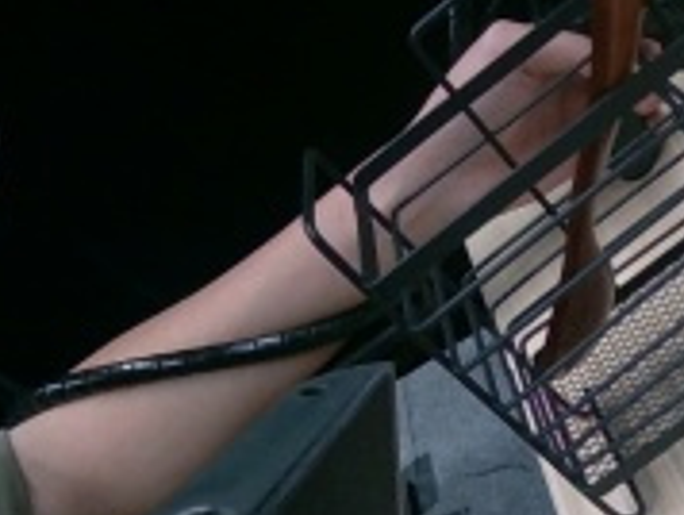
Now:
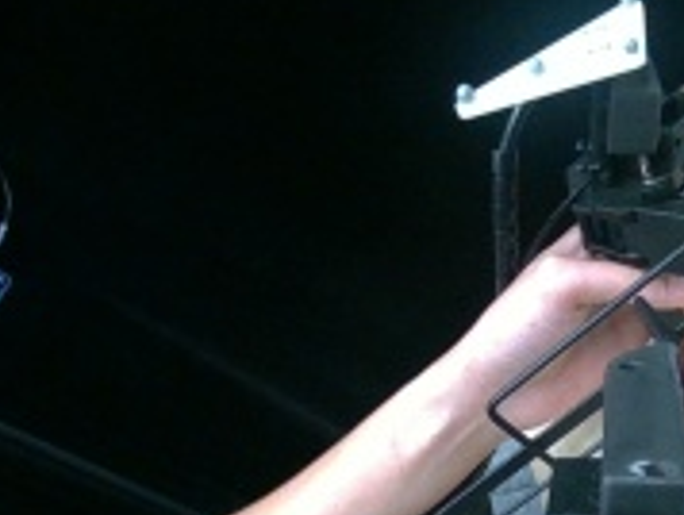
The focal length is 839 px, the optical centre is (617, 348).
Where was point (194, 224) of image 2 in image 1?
[179, 177]
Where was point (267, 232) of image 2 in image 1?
[251, 189]
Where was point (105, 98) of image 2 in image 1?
[98, 40]
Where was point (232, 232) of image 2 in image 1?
[217, 187]
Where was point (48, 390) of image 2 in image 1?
[22, 333]
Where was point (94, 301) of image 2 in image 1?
[75, 251]
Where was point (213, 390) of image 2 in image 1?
hidden
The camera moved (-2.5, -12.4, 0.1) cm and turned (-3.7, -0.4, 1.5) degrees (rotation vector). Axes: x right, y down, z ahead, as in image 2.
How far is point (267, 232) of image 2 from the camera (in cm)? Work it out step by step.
In image 1: (251, 189)
Lens distortion: small
With the camera's turn undone = (251, 189) rotated by (3.7, 0.4, -1.5) degrees = (248, 142)
Disparity in y = 142 - 232 = -90 px
Pixels from centre = 142 - 348 = -206 px
Depth = (focal length × move down - pixels from centre × move ahead) / disparity = (839 × (-12.4) - (-206) × 0.1) / (-90) = (-10403.6 - (-20.6)) / (-90) = -10383 / (-90) = 115.4 cm
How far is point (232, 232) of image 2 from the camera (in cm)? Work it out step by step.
In image 1: (217, 187)
Lens distortion: small
With the camera's turn undone = (217, 187) rotated by (3.7, 0.4, -1.5) degrees = (214, 141)
Disparity in y = 141 - 232 = -91 px
Pixels from centre = 141 - 348 = -207 px
Depth = (focal length × move down - pixels from centre × move ahead) / disparity = (839 × (-12.4) - (-207) × 0.1) / (-91) = (-10403.6 - (-20.7)) / (-91) = -10382.9 / (-91) = 114.1 cm
